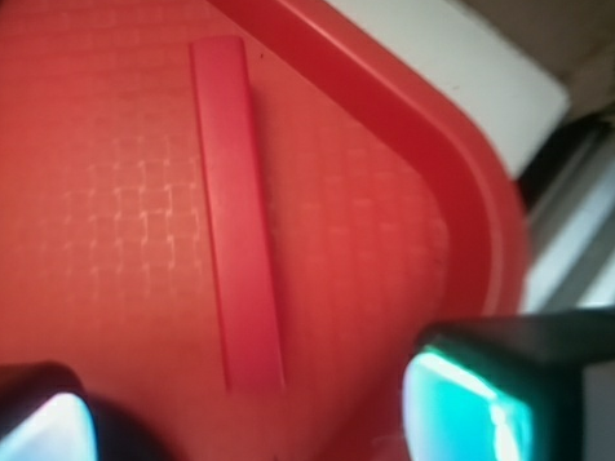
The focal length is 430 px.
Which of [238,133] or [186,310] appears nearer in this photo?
[238,133]

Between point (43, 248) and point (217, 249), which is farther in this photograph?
point (43, 248)

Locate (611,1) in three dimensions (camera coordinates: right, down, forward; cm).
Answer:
(9.4, -7.0, 12.9)

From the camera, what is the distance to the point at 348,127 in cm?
14.4

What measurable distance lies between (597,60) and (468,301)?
96 mm

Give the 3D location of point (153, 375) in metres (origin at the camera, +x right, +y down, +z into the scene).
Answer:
(-0.047, 0.045, 0.126)

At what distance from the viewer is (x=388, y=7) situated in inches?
6.25

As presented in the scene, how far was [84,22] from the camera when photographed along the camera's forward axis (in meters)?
0.137

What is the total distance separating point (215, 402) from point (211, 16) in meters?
0.128

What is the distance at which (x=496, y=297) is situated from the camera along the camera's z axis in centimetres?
12.7

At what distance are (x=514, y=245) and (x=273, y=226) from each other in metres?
0.072

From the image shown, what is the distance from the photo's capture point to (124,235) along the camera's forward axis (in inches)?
5.13

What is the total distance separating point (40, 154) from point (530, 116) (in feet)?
0.566

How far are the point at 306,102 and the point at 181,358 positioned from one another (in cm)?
9.2

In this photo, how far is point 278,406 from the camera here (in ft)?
0.428

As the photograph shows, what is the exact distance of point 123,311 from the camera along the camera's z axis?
0.128 meters

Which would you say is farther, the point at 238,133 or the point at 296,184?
the point at 296,184

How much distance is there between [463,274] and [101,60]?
5.41 inches

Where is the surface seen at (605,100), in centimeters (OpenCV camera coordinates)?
(10.4, -4.5, 15.2)

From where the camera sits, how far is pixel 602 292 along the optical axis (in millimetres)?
140

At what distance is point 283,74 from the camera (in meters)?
0.144
